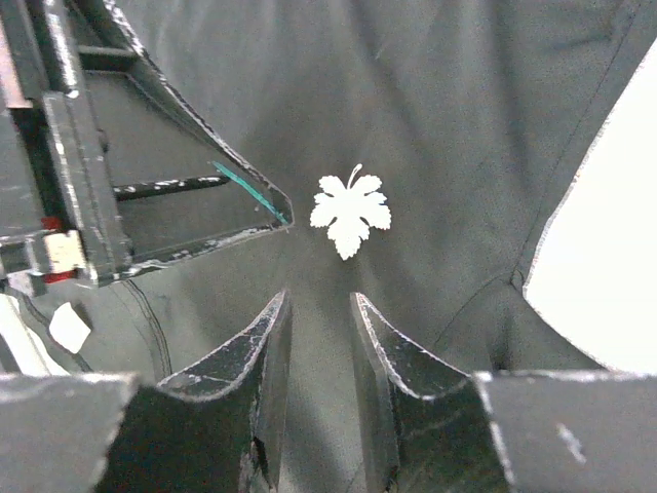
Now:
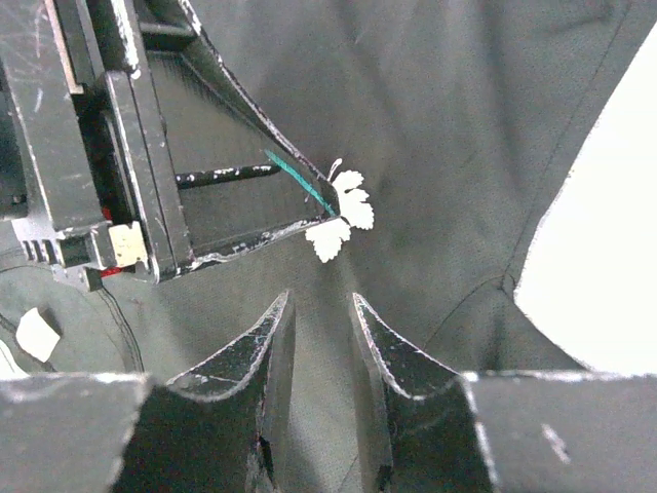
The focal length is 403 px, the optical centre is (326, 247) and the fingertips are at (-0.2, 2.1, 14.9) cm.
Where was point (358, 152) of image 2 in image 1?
[376, 159]
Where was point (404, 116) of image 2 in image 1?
[420, 125]
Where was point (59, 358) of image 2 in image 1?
[88, 350]
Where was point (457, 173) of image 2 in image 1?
[469, 177]
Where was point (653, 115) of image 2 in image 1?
[653, 125]
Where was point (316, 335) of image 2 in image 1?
[335, 328]
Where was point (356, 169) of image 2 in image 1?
[375, 174]
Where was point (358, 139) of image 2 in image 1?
[377, 146]
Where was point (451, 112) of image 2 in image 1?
[464, 121]
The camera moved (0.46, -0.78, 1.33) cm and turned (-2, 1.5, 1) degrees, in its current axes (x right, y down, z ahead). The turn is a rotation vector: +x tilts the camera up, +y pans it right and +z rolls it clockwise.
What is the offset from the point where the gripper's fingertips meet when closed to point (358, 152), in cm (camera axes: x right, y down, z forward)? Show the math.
In image 1: (376, 159)
Lens distortion: small
Corrected for the turn = (376, 159) rotated by (2, -1.5, -1) degrees = (364, 144)
Parallax in y = 144 - 152 = -8 px, too small to triangulate
Estimated depth: about 18.8 cm
Right of the camera = (x - centre x) * depth / focal length = (358 - 326) * 18.8 / 403 = 1.5 cm
Down from the camera = (y - centre y) * depth / focal length = (152 - 247) * 18.8 / 403 = -4.4 cm
From the fingertips = (right, down, depth) - fingertips = (1.5, -4.4, 18.8) - (-0.2, 2.1, 14.9) = (1.7, -6.5, 3.9) cm
Between the fingers? no
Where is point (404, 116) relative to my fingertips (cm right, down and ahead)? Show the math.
In image 1: (420, 125)
Lens distortion: small
Corrected for the turn = (420, 125) rotated by (2, -1.5, -1) degrees = (408, 109)
Parallax in y = 109 - 116 = -7 px, too small to triangulate
Estimated depth: about 18.1 cm
Right of the camera = (x - centre x) * depth / focal length = (404 - 326) * 18.1 / 403 = 3.5 cm
Down from the camera = (y - centre y) * depth / focal length = (116 - 247) * 18.1 / 403 = -5.9 cm
From the fingertips = (right, down, depth) - fingertips = (3.5, -5.9, 18.1) - (-0.2, 2.1, 14.9) = (3.7, -8.0, 3.2) cm
Between the fingers? no
